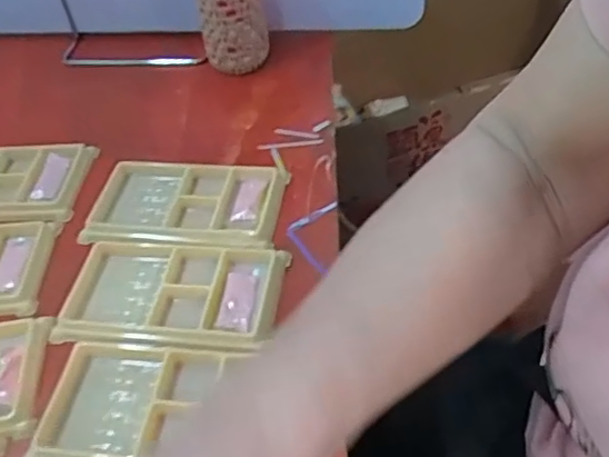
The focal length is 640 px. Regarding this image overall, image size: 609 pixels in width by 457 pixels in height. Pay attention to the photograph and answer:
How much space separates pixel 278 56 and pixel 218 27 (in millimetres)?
92

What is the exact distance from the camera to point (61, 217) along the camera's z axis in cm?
47.9

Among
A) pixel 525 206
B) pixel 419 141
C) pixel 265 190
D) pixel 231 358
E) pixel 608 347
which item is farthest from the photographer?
pixel 419 141

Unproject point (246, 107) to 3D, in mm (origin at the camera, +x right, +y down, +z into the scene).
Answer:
(-50, -104, 549)

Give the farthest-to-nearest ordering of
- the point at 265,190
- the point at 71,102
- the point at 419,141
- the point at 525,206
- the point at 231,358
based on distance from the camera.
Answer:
the point at 419,141 → the point at 71,102 → the point at 265,190 → the point at 231,358 → the point at 525,206

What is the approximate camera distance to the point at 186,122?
0.550 metres

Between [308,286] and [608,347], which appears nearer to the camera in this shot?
[608,347]

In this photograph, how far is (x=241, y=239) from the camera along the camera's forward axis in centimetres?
43.1

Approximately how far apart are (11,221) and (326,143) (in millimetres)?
243

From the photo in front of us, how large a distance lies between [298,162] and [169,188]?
0.332 feet

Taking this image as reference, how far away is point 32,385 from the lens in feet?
1.230

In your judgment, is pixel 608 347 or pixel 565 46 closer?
pixel 608 347

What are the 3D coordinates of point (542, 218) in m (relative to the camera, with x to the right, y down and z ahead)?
(0.112, -0.005, 0.300)

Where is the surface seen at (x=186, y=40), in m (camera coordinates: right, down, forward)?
(-0.116, -0.184, 0.628)

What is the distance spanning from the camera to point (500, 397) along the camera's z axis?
0.448 meters

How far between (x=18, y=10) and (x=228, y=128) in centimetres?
31.4

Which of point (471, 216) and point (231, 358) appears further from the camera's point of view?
point (231, 358)

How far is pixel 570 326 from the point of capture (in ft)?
0.973

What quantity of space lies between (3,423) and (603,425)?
30.8cm

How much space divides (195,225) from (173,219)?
0.053 feet

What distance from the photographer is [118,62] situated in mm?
624

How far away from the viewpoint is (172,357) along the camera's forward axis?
0.373 m

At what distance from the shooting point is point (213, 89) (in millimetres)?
580
